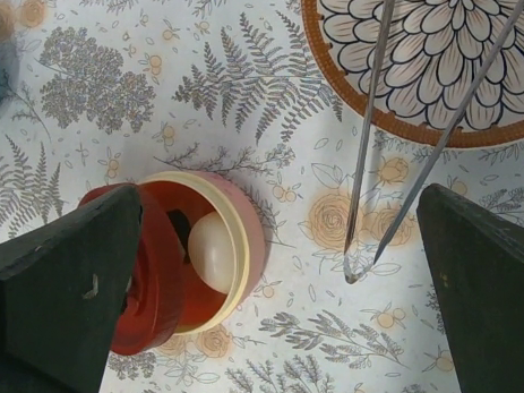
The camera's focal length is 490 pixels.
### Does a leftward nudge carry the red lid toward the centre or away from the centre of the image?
Away from the centre

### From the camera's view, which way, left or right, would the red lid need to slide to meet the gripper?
Right

